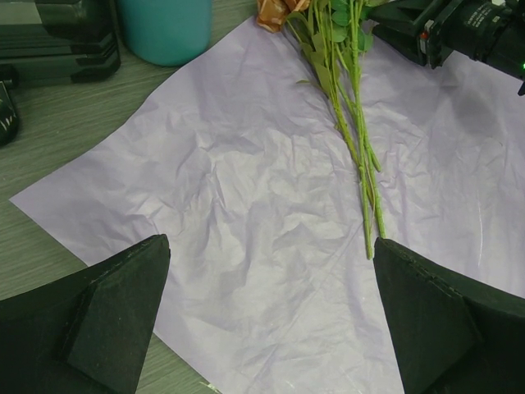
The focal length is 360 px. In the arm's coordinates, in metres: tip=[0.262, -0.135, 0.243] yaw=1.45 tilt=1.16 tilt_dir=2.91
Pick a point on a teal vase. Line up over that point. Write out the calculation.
Teal vase: at (166, 25)
Spot straight below the gripper: (220, 275)
Gap right in the picture ≈ -0.067 m
Gap up in the picture ≈ 0.228 m
Picture right, in the arm's axes = (cos(yaw), sin(yaw)) = (cos(1.45), sin(1.45)) = (0.121, 0.993)
Picture up, in the arm's axes = (-sin(yaw), cos(yaw)) = (-0.993, 0.121)
Move = gap right × picture right + gap up × picture up = -0.067 × (0.121, 0.993) + 0.228 × (-0.993, 0.121) = (-0.235, -0.039) m
New position = tip + move = (0.262, -0.135) + (-0.235, -0.039) = (0.027, -0.174) m
Distance to move = √((-0.235)² + (-0.039)²) = 0.238 m
Lined up before moving (within 0.02 m)? 0.238 ≥ 0.02, so no
